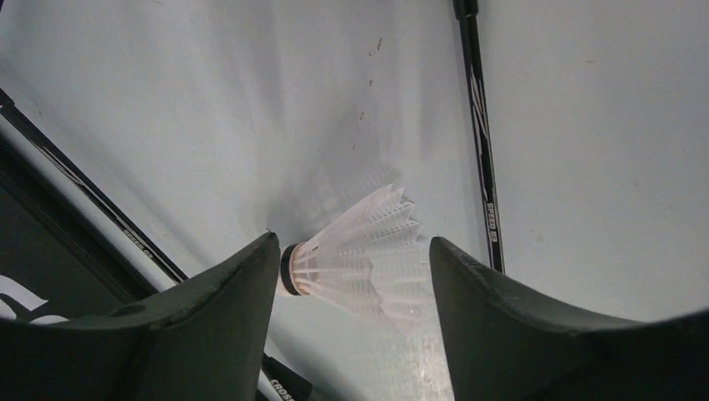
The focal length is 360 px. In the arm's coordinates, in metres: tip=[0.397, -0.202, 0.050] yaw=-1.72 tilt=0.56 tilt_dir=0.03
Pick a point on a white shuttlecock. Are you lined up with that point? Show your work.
White shuttlecock: at (360, 266)
Spot straight below the gripper: (356, 223)
Gap right in the picture: about 0.004 m
Gap up in the picture: about -0.017 m
Picture right, in the arm's axes = (cos(yaw), sin(yaw)) = (cos(-1.72), sin(-1.72)) = (-0.149, -0.989)
Picture up, in the arm's axes = (-sin(yaw), cos(yaw)) = (0.989, -0.149)
Move = gap right * picture right + gap up * picture up = 0.004 * (-0.149, -0.989) + (-0.017) * (0.989, -0.149) = (-0.017, -0.001) m
Target = tip + move = (0.397, -0.202) + (-0.017, -0.001) = (0.380, -0.203) m
Distance to move = sqrt((-0.017)^2 + (-0.001)^2) = 0.017 m
Lined up (within 0.02 m)? 0.017 < 0.02, so yes
